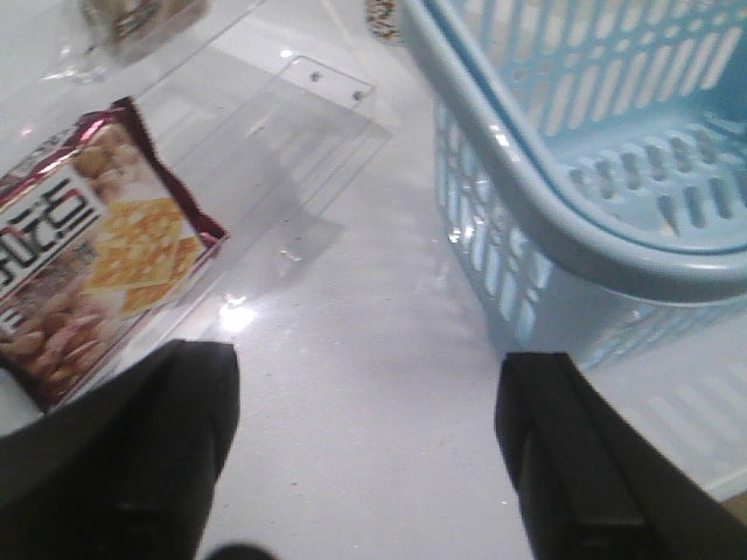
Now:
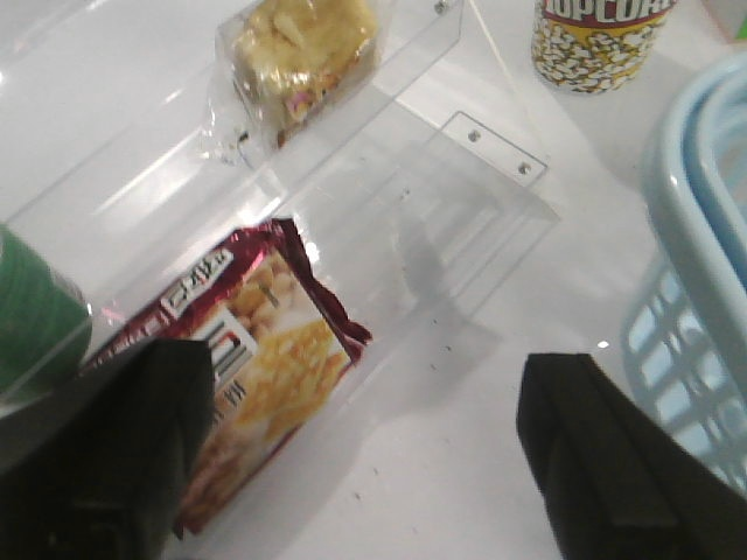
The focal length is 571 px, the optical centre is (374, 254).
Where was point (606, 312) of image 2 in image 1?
[430, 198]
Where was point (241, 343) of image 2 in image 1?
[88, 203]
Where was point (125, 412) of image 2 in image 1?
on the gripper
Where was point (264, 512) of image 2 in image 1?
hidden
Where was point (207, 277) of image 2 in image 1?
[53, 145]
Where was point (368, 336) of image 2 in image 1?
[224, 233]
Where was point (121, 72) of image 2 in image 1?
out of view
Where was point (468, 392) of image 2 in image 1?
[318, 271]
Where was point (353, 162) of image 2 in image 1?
[213, 111]
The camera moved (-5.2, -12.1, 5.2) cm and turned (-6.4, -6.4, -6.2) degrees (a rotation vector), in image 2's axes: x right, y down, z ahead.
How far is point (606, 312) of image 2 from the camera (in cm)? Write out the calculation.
In image 1: (430, 198)
Lens distortion: small
Without the rotation = (430, 198) rotated by (6.4, 6.4, 6.2) degrees = (506, 141)
Parallax in y = 141 - 312 = -171 px
Pixels from centre = 141 - 254 = -113 px
Depth = (focal length * move down - pixels from centre * move ahead) / parallax = (571 * (-12.1) - (-113) * 5.2) / (-171) = (-6909.1 - (-587.6)) / (-171) = -6321.5 / (-171) = 37.0 cm
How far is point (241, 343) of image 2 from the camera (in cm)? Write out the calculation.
In image 1: (88, 203)
Lens distortion: small
Without the rotation = (88, 203) rotated by (6.4, 6.4, 6.2) degrees = (170, 115)
Parallax in y = 115 - 343 = -228 px
Pixels from centre = 115 - 254 = -139 px
Depth = (focal length * move down - pixels from centre * move ahead) / parallax = (571 * (-12.1) - (-139) * 5.2) / (-228) = (-6909.1 - (-722.8)) / (-228) = -6186.3 / (-228) = 27.1 cm
